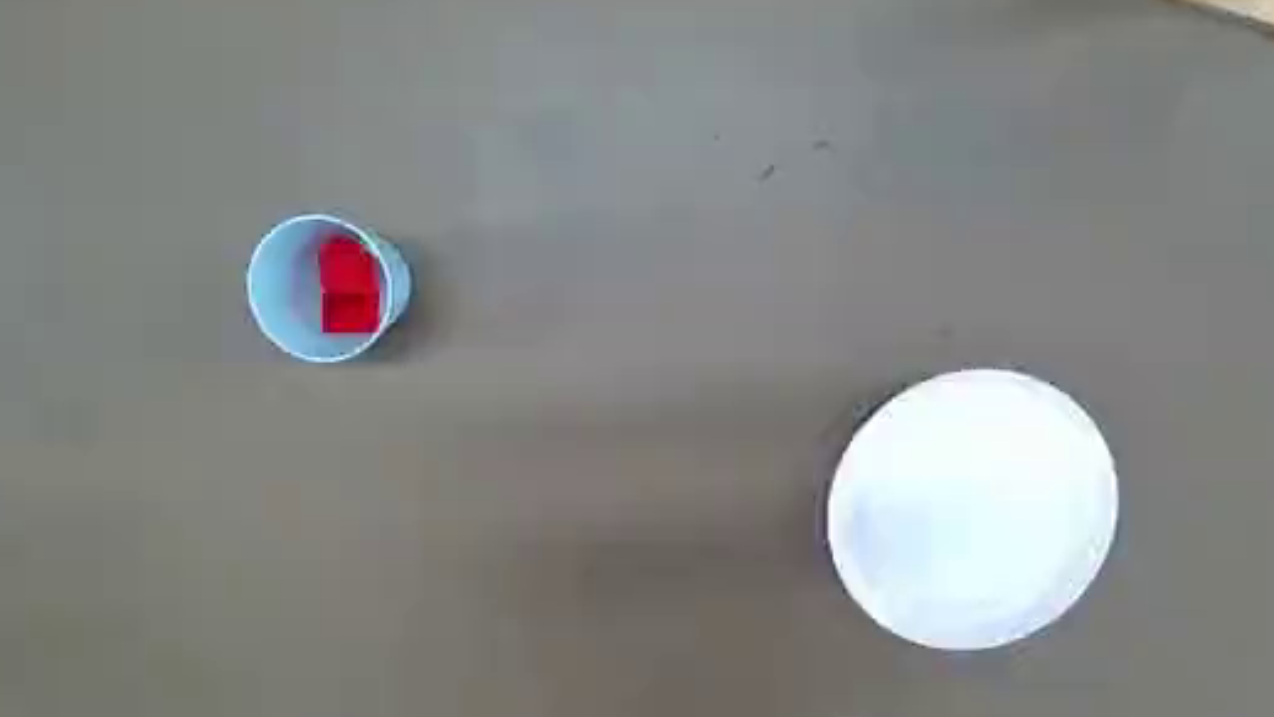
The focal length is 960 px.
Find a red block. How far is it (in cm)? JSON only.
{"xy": [348, 289], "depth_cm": 55.6}
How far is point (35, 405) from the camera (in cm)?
59.3
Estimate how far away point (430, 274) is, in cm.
57.9
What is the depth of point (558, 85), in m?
0.555
